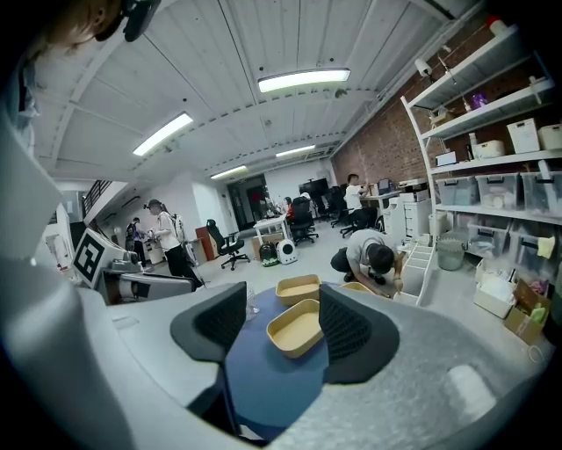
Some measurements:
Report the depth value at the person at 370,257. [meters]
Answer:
0.80
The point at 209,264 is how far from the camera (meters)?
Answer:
3.12
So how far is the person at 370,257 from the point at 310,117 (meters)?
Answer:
3.22
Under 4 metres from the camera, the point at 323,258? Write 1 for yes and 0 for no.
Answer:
1
